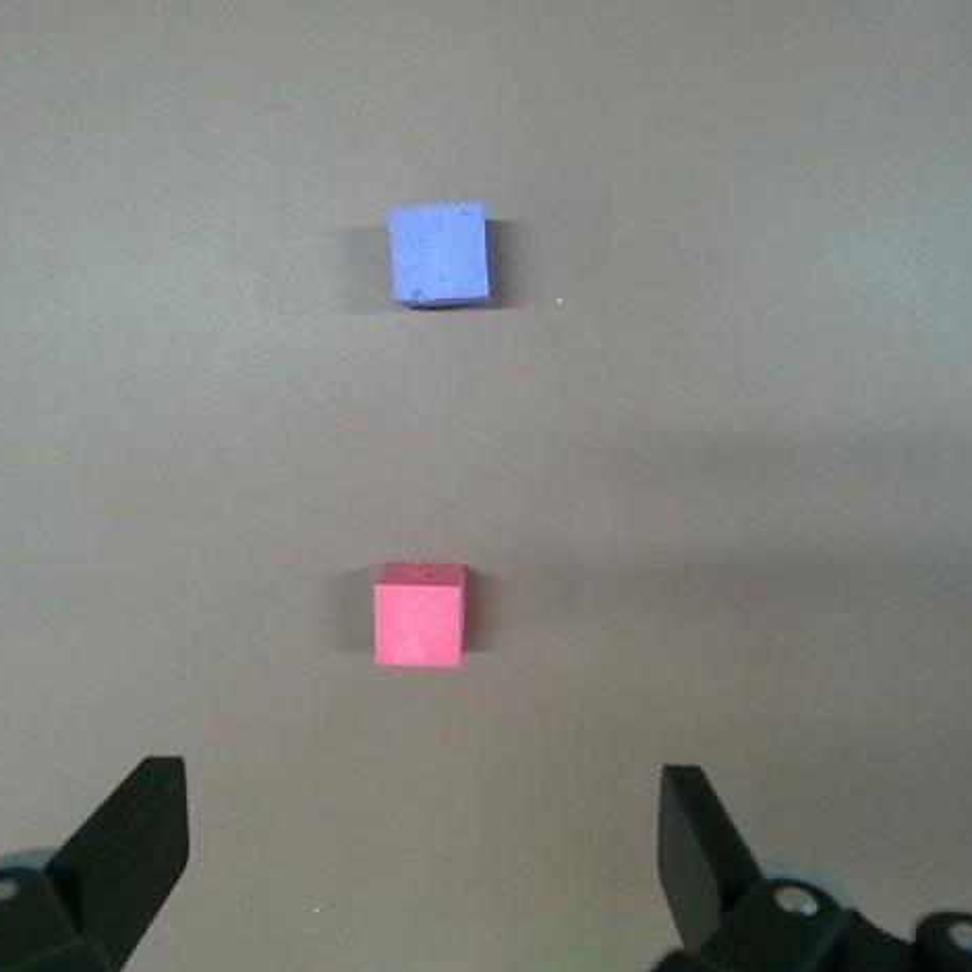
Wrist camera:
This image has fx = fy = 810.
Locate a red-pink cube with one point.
419,616
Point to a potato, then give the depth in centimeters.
potato not visible
